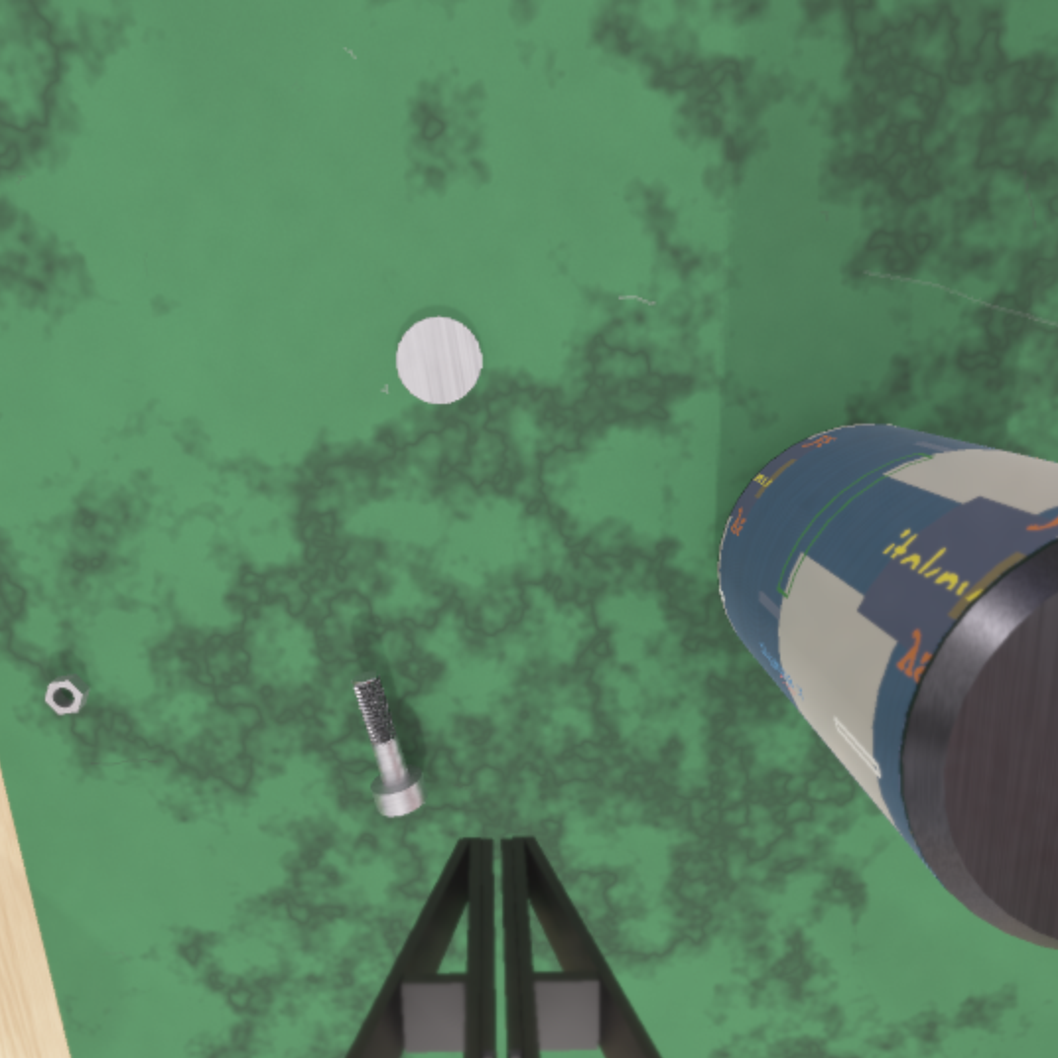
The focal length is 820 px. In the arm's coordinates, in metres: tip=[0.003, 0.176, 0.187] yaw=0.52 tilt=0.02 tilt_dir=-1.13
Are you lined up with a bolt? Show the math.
Bolt: pixel (396, 775)
Spot straight below the gripper: (492, 613)
Gap right in the picture: about -0.028 m
Gap up in the picture: about -0.044 m
Picture right, in the arm's axes = (cos(yaw), sin(yaw)) = (cos(0.52), sin(0.52)) = (0.868, 0.497)
Picture up, in the arm's axes = (-sin(yaw), cos(yaw)) = (-0.497, 0.868)
Move = gap right * picture right + gap up * picture up = -0.028 * (0.868, 0.497) + (-0.044) * (-0.497, 0.868) = (-0.002, -0.052) m
New position = tip + move = (0.003, 0.176) + (-0.002, -0.052) = (0.001, 0.124) m
Distance to move = sqrt((-0.002)^2 + (-0.052)^2) = 0.052 m
Lined up (within 0.02 m)? 0.052 >= 0.02, so no
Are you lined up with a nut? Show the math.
Nut: pixel (58, 696)
Spot straight below the gripper: (492, 613)
Gap right in the picture: about -0.125 m
Gap up in the picture: about -0.022 m
Picture right, in the arm's axes = (cos(yaw), sin(yaw)) = (cos(0.52), sin(0.52)) = (0.868, 0.497)
Picture up, in the arm's axes = (-sin(yaw), cos(yaw)) = (-0.497, 0.868)
Move = gap right * picture right + gap up * picture up = -0.125 * (0.868, 0.497) + (-0.022) * (-0.497, 0.868) = (-0.098, -0.081) m
New position = tip + move = (0.003, 0.176) + (-0.098, -0.081) = (-0.095, 0.095) m
Distance to move = sqrt((-0.098)^2 + (-0.081)^2) = 0.127 m
Lined up (within 0.02 m)? 0.127 >= 0.02, so no
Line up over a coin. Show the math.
Coin: pixel (438, 359)
Spot straight below the gripper: (492, 613)
Gap right in the picture: about -0.013 m
Gap up in the picture: about 0.071 m
Picture right, in the arm's axes = (cos(yaw), sin(yaw)) = (cos(0.52), sin(0.52)) = (0.868, 0.497)
Picture up, in the arm's axes = (-sin(yaw), cos(yaw)) = (-0.497, 0.868)
Move = gap right * picture right + gap up * picture up = -0.013 * (0.868, 0.497) + 0.071 * (-0.497, 0.868) = (-0.047, 0.055) m
New position = tip + move = (0.003, 0.176) + (-0.047, 0.055) = (-0.044, 0.231) m
Distance to move = sqrt((-0.047)^2 + 0.055^2) = 0.072 m
Lined up to begin with (within 0.02 m)? 0.072 >= 0.02, so no
